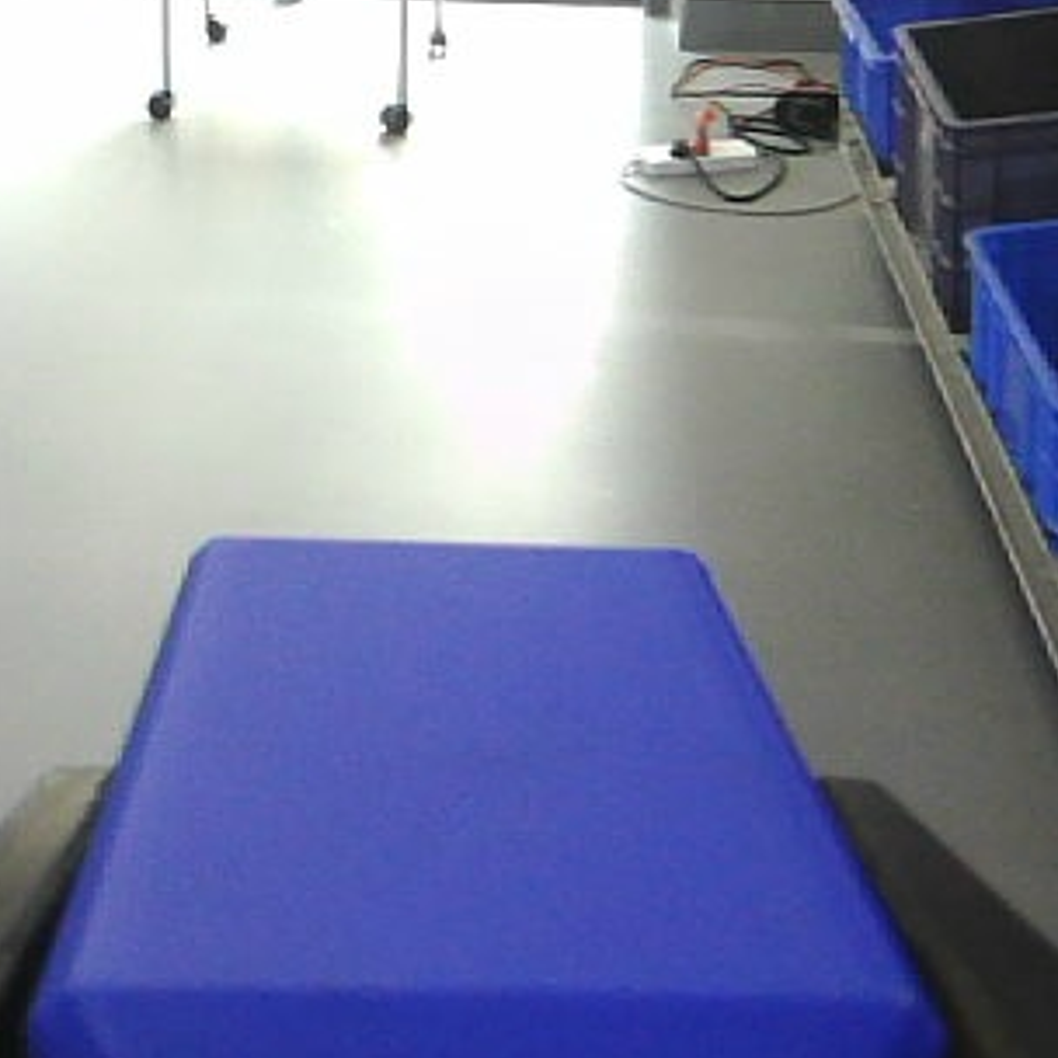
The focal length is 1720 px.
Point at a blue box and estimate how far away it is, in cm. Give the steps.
Location: (485, 1017)
Edges: (54, 949), (903, 955)
Span in pixels = sqrt((903 - 54)^2 + (955 - 949)^2) = 849 px
Actual span ≈ 4.5 cm
Depth = focal length * actual span / span in pixels = 1720 * 4.5 / 849 = 9.1 cm
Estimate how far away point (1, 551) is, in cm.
191.8
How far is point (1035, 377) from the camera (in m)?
1.540
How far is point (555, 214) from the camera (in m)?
2.788
